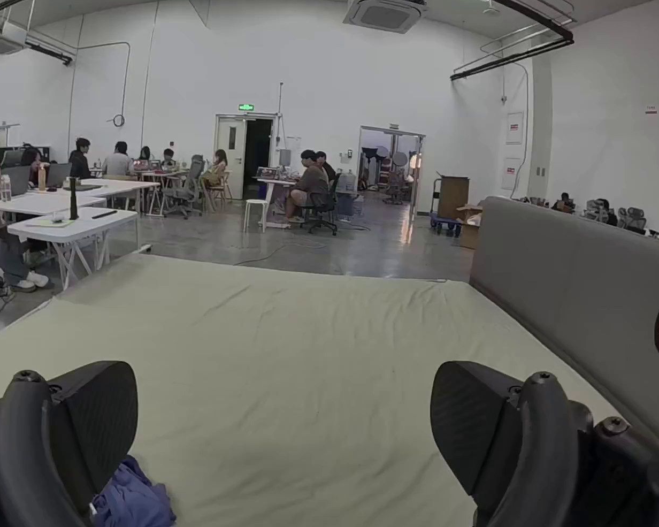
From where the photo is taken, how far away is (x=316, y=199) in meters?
4.481

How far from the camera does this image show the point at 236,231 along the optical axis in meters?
4.235

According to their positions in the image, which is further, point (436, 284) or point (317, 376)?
point (436, 284)

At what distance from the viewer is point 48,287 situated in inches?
64.67

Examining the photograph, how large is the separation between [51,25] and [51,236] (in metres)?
10.357

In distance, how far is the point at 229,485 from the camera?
18.22 inches

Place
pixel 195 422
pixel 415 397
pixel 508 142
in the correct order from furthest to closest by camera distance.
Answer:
pixel 508 142 → pixel 415 397 → pixel 195 422

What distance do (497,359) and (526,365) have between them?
116 mm

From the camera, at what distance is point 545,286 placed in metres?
1.091

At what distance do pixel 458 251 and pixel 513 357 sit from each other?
399.7 cm

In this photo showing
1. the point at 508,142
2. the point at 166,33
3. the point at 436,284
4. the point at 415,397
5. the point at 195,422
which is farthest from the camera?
the point at 508,142

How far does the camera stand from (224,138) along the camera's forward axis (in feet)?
21.432

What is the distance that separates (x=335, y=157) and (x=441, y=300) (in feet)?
20.371

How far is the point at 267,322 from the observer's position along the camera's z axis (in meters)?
1.071

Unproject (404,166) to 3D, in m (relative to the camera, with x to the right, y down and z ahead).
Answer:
(2.037, -2.498, 7.649)

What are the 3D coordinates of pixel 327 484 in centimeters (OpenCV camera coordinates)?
(1.3, 43.5, 50.7)

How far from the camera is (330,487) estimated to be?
1.642ft

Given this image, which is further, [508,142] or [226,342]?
[508,142]

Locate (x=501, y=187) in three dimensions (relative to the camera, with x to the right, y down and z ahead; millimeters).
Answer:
(4816, -1904, 7490)

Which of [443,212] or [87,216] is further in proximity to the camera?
[443,212]

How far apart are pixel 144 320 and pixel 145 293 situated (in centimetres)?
23.0

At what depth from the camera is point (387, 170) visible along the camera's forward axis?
7688mm

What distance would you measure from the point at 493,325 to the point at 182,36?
27.409 ft
